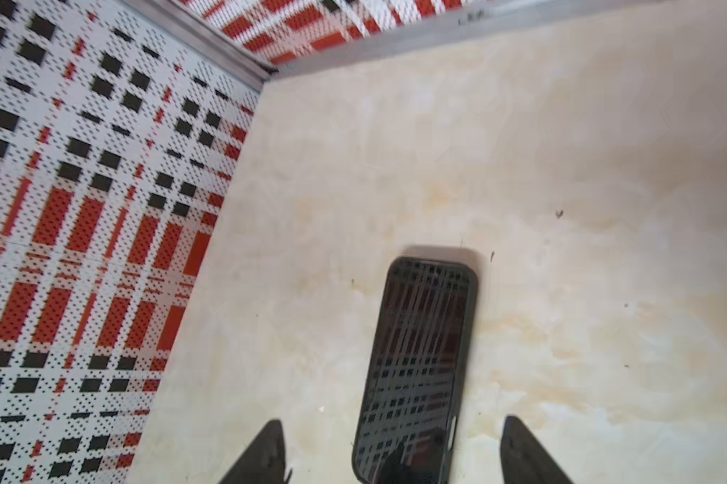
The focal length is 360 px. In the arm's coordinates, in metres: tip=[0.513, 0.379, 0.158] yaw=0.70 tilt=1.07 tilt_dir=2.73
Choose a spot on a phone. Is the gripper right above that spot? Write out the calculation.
Phone: pixel (414, 386)
Where the gripper would land: (547, 429)
Gap right in the image ≈ -0.079 m
Gap up in the image ≈ 0.024 m
Image right, in the arm's axes = (cos(yaw), sin(yaw)) = (cos(0.70), sin(0.70)) = (0.765, 0.644)
Image up, in the arm's axes = (-sin(yaw), cos(yaw)) = (-0.644, 0.765)
Move = gap right × image right + gap up × image up = -0.079 × (0.765, 0.644) + 0.024 × (-0.644, 0.765) = (-0.076, -0.033) m
Goal = tip + move = (0.513, 0.379) + (-0.076, -0.033) = (0.437, 0.346) m
Length of the move = √((-0.076)² + (-0.033)²) = 0.083 m
Lined up (within 0.02 m)? 0.083 ≥ 0.02, so no
